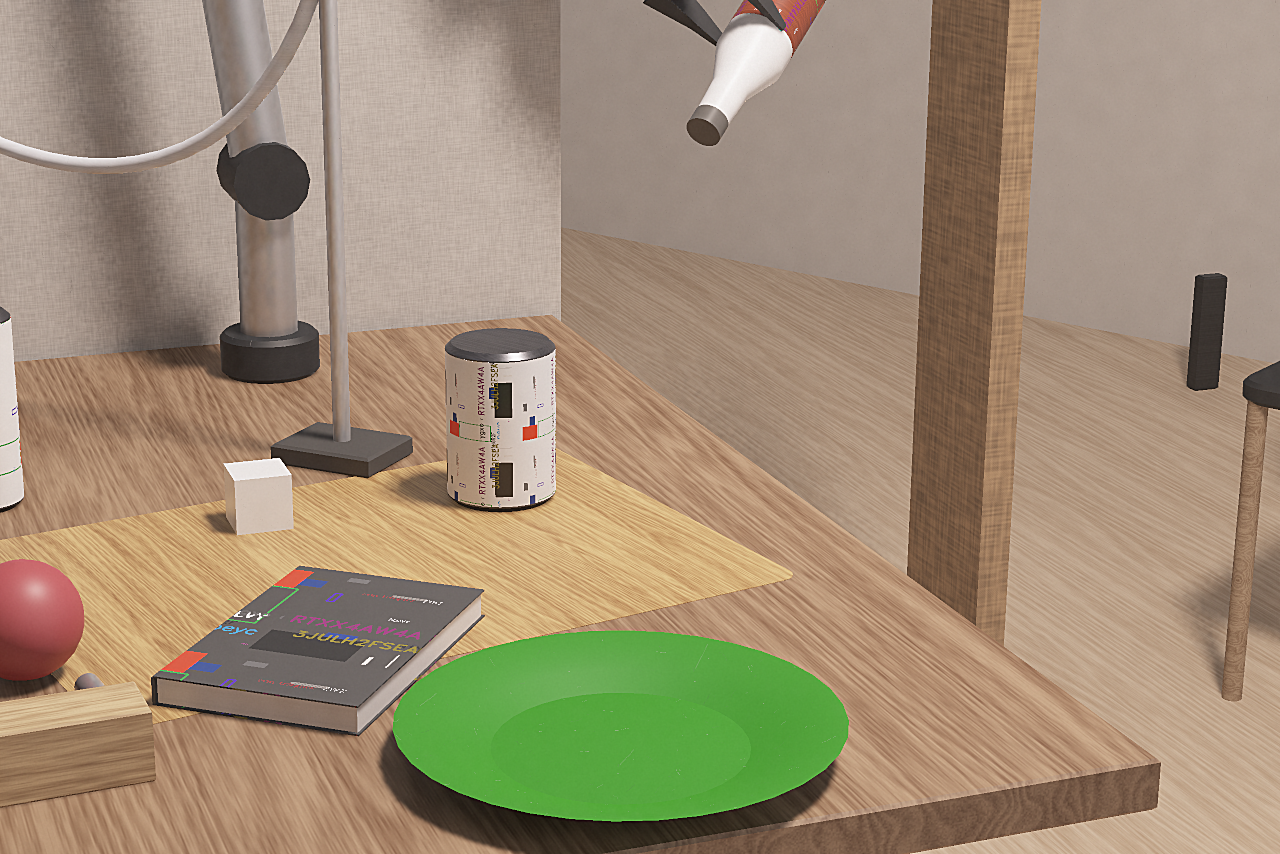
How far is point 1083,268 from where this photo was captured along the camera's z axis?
515.3 cm

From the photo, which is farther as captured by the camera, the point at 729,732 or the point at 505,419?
the point at 505,419

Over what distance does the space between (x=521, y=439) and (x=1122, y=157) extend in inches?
145.99

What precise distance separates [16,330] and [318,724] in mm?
795

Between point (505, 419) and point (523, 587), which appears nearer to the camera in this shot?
point (523, 587)

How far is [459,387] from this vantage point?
1.541 metres

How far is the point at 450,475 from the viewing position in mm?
1571

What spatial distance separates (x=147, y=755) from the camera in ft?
3.818

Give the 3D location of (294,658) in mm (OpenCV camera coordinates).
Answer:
(-189, 127, 1277)

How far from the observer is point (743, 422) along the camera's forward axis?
4478 mm

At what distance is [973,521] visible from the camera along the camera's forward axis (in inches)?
112.16

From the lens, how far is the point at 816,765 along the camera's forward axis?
3.772 feet

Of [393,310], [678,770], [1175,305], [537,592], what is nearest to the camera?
[678,770]

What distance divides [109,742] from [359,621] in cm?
20.8

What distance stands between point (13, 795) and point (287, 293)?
0.765m

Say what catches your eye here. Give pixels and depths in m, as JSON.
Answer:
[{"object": "bottle", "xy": [749, 62], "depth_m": 1.919}, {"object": "ball", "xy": [37, 619], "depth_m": 1.255}]

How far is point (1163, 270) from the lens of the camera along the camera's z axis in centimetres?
502.8

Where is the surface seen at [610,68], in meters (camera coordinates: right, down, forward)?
(-0.075, -0.907, 5.894)
